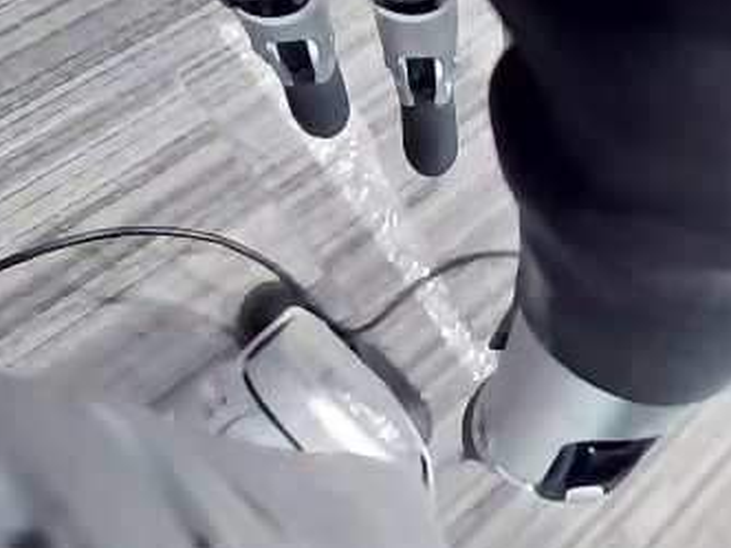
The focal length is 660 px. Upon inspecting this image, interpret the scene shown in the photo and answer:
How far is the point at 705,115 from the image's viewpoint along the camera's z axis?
58 millimetres

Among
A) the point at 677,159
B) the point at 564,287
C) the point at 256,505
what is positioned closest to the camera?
the point at 677,159

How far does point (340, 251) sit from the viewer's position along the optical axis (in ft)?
2.196

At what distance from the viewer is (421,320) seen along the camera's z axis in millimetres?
692

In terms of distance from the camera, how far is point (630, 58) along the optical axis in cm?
5.8

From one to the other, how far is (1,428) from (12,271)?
45.8 cm

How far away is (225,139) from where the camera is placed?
0.641 m

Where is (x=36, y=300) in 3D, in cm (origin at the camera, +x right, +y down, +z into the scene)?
(-26.2, 2.0, 62.4)

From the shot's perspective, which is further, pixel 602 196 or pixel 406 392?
pixel 406 392

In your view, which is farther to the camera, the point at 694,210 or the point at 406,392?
the point at 406,392

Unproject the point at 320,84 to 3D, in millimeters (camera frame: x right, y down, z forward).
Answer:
(-13, -59, 212)

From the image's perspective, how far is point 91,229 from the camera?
0.627 m

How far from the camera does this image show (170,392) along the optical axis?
25.23 inches

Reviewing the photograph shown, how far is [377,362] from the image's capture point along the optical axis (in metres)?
0.681

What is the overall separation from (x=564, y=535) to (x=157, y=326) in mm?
476

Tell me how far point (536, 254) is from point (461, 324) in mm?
608

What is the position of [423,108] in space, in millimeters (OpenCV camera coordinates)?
(21, -58, 233)

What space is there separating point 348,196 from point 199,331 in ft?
0.594

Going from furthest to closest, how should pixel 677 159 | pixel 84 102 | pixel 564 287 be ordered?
pixel 84 102, pixel 564 287, pixel 677 159

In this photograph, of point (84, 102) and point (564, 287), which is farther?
point (84, 102)

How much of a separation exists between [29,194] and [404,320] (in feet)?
1.098

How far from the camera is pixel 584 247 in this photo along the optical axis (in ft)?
0.266

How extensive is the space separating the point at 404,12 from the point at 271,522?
7.62 inches
